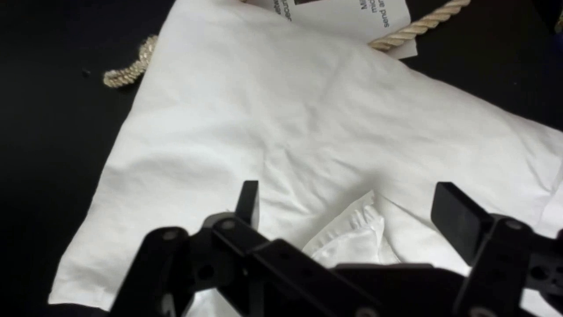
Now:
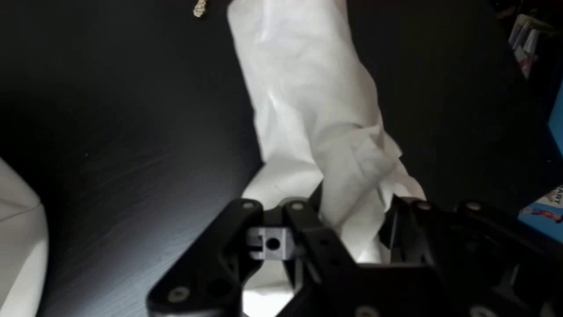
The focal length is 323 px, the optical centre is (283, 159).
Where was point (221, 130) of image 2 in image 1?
hidden
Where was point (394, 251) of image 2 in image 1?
on the gripper
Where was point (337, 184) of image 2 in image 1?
moved
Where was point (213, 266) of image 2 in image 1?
on the gripper
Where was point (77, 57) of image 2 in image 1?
[88, 185]
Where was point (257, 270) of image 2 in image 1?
on the gripper
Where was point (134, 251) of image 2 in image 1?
out of view
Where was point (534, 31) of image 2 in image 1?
out of view
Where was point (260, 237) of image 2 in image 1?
on the gripper
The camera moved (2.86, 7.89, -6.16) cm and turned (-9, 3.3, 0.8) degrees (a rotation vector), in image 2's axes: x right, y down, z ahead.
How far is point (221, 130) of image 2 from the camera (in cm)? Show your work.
Match in image 1: hidden, so can't triangulate
Depth by eye: about 32.0 cm
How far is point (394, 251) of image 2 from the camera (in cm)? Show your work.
Match in image 1: it moves with the camera, so can't triangulate
Depth by eye: about 10.7 cm
